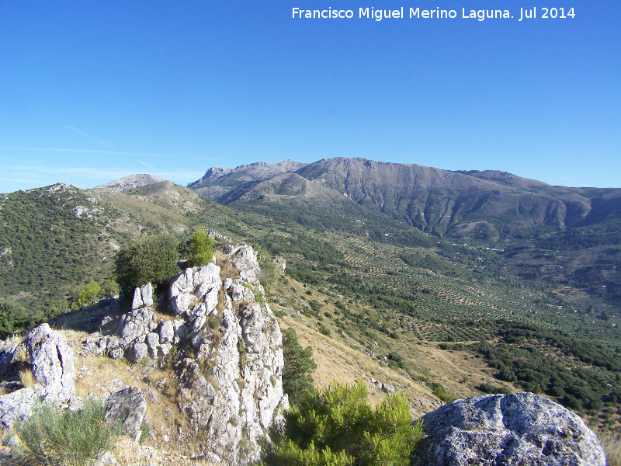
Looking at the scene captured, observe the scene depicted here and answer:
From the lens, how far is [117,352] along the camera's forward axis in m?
12.6

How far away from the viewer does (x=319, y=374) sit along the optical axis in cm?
2128

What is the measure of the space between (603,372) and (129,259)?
6689 centimetres

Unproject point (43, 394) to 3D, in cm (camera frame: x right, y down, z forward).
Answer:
(-832, 501, 884)

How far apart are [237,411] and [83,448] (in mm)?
6842

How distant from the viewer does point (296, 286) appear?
175 feet

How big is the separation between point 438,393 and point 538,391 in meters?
19.6

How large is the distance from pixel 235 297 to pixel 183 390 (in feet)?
16.9

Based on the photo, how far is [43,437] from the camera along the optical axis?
6199mm

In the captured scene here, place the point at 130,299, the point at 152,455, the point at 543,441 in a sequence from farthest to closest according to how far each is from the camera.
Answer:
the point at 130,299
the point at 152,455
the point at 543,441

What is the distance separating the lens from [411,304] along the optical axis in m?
71.1

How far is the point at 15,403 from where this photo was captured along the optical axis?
25.6ft

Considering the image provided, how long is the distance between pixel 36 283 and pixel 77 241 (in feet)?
52.4

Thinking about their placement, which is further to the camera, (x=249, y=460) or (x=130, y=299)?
(x=130, y=299)

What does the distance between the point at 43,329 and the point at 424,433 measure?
43.7 ft

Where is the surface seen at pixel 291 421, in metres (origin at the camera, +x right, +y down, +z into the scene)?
(-0.71, 7.01, 10.59)

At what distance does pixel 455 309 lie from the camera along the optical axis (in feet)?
248

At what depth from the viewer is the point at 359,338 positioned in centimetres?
4019

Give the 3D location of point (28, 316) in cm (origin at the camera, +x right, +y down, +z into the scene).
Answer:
(-2903, 858, 2925)

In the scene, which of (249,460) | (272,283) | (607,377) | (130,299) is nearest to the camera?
(249,460)

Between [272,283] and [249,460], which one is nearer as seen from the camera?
[249,460]

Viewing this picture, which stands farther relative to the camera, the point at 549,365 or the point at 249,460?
the point at 549,365

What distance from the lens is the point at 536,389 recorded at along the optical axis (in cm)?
3719
